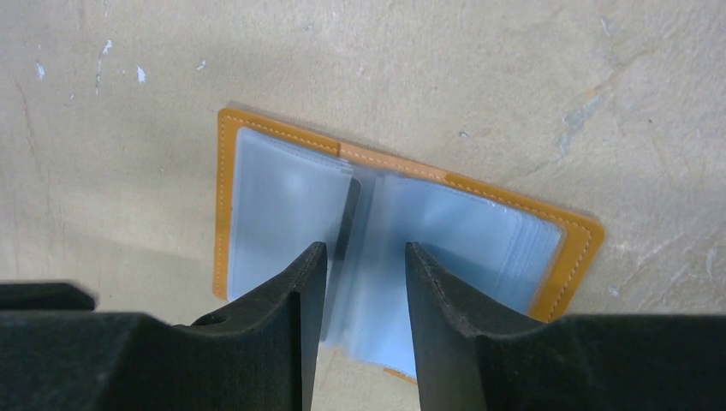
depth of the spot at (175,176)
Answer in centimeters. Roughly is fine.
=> ~19 centimeters
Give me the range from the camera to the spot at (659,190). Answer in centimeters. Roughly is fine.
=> ~12 centimeters
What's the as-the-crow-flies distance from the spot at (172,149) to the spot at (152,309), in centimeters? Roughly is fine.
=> ~11 centimeters
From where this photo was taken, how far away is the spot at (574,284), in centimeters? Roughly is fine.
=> ~14 centimeters
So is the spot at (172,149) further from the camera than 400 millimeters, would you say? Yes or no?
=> no
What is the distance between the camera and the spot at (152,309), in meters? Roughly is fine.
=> ~0.23 meters
